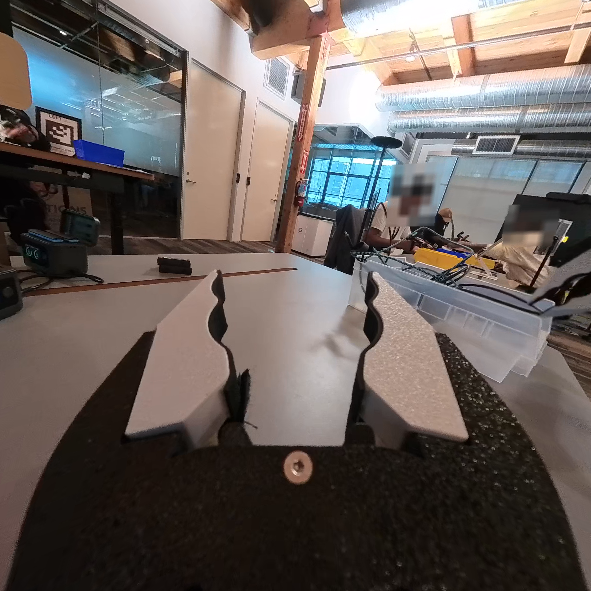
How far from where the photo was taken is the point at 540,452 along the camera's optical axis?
0.229 metres

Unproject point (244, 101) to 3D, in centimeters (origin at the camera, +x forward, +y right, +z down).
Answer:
(395.1, -81.2, -309.8)

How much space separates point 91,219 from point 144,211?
3.772 metres

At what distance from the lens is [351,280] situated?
0.724 meters

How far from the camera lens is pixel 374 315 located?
99 mm

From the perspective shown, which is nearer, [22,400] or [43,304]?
[22,400]

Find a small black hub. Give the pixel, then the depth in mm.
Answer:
(174, 265), 473 mm

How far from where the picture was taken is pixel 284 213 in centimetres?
383.3

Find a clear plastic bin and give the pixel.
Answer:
(447, 307)

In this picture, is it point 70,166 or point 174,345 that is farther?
point 70,166

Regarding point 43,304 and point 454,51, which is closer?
point 43,304

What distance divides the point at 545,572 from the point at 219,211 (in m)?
4.800

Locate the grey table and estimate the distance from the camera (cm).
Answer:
(288, 319), 39.1 cm

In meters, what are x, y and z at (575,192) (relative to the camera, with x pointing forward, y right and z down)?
(4.914, 5.554, -2.047)

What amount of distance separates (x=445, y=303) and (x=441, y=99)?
16.685 feet

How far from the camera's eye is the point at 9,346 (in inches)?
8.70

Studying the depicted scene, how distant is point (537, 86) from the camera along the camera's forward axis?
320.6 cm

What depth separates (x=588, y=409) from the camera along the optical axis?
0.318m

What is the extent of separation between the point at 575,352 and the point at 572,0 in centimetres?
374.8

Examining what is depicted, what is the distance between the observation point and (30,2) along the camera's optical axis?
2239 mm
